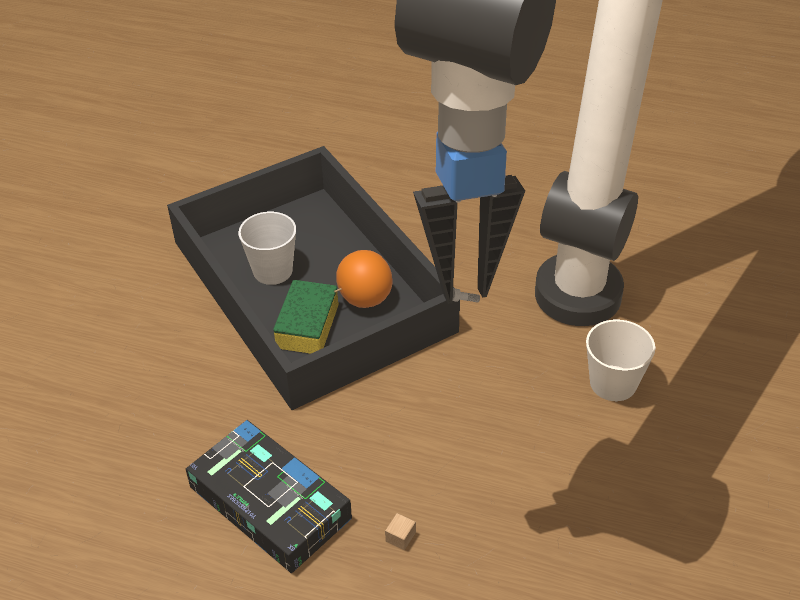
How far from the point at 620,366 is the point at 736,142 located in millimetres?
551

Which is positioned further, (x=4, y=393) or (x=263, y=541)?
(x=4, y=393)

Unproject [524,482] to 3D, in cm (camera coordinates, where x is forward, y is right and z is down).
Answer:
(134.9, 15.2, 22.3)

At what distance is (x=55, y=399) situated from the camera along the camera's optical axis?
1.452 metres

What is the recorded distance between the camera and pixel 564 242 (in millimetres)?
1455

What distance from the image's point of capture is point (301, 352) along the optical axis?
1.499 meters

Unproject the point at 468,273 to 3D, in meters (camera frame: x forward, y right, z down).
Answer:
(1.606, 0.100, -0.039)

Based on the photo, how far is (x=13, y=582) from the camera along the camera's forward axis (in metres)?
1.264

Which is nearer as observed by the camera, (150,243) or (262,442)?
(262,442)

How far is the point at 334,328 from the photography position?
1530 mm

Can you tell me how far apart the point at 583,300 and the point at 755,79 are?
2.234 feet

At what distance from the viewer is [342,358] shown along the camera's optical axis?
142.2 centimetres

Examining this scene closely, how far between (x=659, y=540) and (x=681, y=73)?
38.17 inches

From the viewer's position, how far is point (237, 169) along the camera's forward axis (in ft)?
5.849

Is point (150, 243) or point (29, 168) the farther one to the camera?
point (29, 168)

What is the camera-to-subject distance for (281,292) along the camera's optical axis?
1.581 meters

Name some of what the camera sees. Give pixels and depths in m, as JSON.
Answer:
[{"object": "cup", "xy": [618, 352], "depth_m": 1.459}, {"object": "block", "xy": [400, 531], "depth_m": 1.275}]

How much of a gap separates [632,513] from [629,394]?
17.5 centimetres
